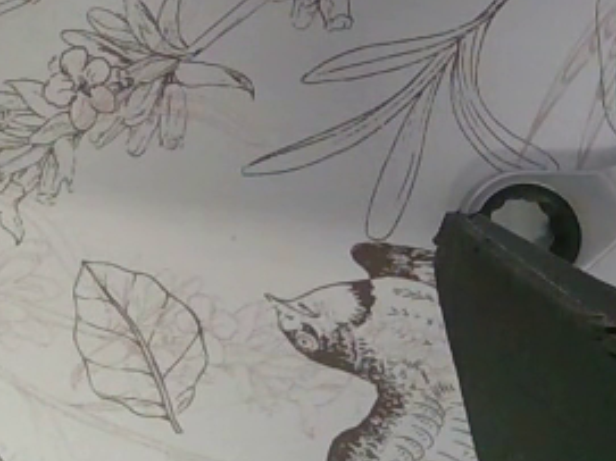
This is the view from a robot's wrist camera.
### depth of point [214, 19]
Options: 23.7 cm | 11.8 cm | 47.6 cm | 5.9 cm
23.7 cm

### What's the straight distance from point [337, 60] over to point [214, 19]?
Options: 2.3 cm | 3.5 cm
3.5 cm

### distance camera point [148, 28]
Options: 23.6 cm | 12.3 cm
23.6 cm

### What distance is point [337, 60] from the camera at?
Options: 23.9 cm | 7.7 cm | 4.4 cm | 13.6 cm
23.9 cm

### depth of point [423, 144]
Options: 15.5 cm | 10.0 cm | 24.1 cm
24.1 cm

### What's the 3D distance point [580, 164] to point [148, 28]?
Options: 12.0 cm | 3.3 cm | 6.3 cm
12.0 cm

